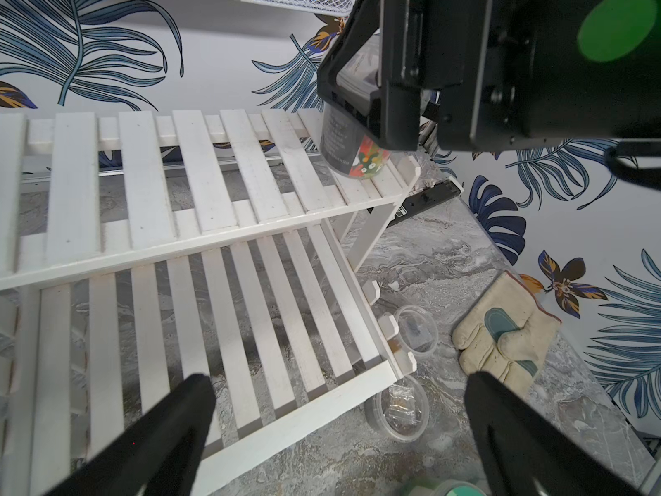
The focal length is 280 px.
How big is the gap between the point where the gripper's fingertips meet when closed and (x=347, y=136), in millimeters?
143

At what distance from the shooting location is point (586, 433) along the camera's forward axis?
1.468 feet

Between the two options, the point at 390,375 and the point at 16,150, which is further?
the point at 390,375

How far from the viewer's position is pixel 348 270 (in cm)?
32.0

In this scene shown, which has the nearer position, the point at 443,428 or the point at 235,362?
the point at 235,362

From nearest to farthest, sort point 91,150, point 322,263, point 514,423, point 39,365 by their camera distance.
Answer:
1. point 514,423
2. point 91,150
3. point 39,365
4. point 322,263

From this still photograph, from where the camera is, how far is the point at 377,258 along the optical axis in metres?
0.522

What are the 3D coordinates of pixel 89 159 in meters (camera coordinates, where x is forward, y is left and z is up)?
(0.158, 0.135, 0.047)

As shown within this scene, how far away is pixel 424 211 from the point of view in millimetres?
619

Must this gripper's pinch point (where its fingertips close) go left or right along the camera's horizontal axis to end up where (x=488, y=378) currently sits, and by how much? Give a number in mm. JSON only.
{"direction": "right", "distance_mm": 46}

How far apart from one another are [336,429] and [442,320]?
0.246 m

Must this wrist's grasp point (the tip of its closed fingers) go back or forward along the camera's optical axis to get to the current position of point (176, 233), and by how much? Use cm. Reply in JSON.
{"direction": "forward", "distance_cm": 5.4}

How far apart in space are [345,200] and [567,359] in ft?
1.902

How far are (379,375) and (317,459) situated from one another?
15.7 cm

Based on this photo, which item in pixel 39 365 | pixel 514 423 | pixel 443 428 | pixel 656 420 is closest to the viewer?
pixel 514 423

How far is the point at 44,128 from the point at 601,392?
0.791 metres

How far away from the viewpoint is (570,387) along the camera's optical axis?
48.3 cm

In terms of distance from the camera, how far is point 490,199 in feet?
2.257

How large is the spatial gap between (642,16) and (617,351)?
0.701m

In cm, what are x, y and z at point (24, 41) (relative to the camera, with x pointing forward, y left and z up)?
(33.1, 36.6, 23.2)

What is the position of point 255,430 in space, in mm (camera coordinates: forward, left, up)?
(239, 61, -139)

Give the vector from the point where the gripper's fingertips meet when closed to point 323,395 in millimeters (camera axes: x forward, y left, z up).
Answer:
(157, 10, -77)

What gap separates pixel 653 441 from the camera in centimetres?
50.2

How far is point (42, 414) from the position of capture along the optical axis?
21.3 centimetres

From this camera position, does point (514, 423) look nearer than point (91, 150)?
Yes

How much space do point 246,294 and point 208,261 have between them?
0.053 m

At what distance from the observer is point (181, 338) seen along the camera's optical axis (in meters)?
0.261
